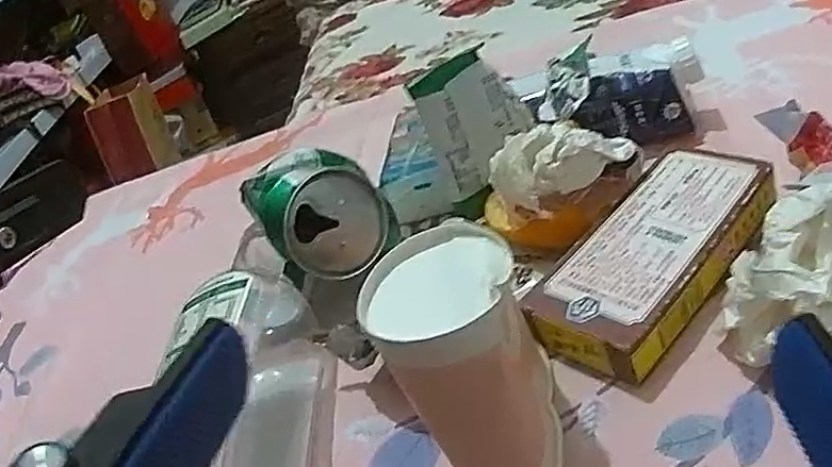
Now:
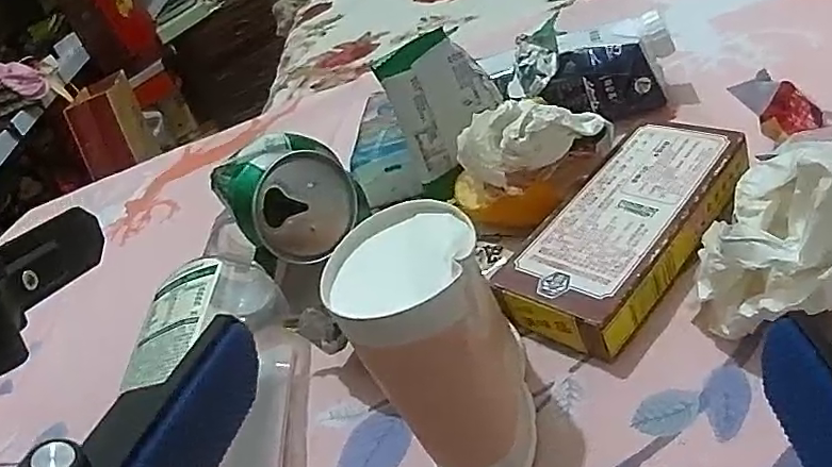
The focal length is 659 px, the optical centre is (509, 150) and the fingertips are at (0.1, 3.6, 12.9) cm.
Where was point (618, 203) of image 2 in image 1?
[647, 229]
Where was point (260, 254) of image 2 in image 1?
[289, 268]
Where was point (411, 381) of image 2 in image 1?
[440, 399]
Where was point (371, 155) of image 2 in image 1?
[400, 173]
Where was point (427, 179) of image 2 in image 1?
[457, 198]
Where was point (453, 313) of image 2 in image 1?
[489, 337]
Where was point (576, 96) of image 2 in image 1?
[606, 120]
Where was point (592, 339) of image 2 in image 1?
[620, 363]
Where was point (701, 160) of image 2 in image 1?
[729, 188]
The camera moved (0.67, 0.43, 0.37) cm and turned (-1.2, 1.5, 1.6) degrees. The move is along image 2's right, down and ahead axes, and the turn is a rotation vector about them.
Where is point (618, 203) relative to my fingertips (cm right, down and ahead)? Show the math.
Match in image 1: (647, 229)
Lens distortion: too large to triangulate
Depth: about 27.5 cm
Right of the camera = (x - centre x) * depth / focal length = (618 - 509) * 27.5 / 659 = 4.5 cm
Down from the camera = (y - centre y) * depth / focal length = (203 - 150) * 27.5 / 659 = 2.2 cm
From the fingertips = (right, down, depth) - fingertips = (4.5, 2.2, 27.5) - (0.1, 3.6, 12.9) = (4.4, -1.4, 14.6) cm
Would the fingertips close on that exact spot? no
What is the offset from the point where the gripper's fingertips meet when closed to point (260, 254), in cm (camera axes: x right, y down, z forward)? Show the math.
Match in image 1: (289, 268)
Lens distortion: too large to triangulate
Depth: about 30.2 cm
Right of the camera: about -12.1 cm
Down from the camera: about 5.1 cm
From the fingertips = (right, down, depth) - fingertips = (-12.1, 5.1, 30.2) - (0.1, 3.6, 12.9) = (-12.2, 1.5, 17.3) cm
Would the fingertips close on that exact spot? no
